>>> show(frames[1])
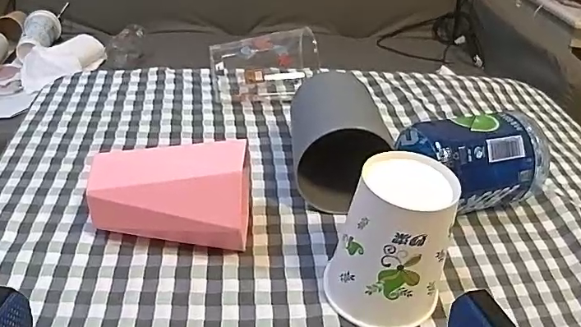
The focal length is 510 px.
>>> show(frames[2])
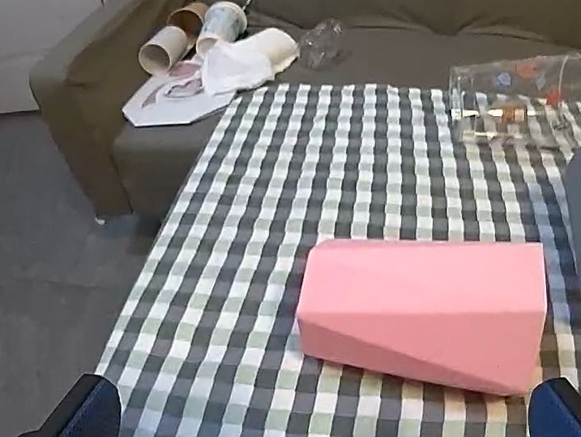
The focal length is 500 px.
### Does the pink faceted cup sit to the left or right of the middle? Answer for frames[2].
right

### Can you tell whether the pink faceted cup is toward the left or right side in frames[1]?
left

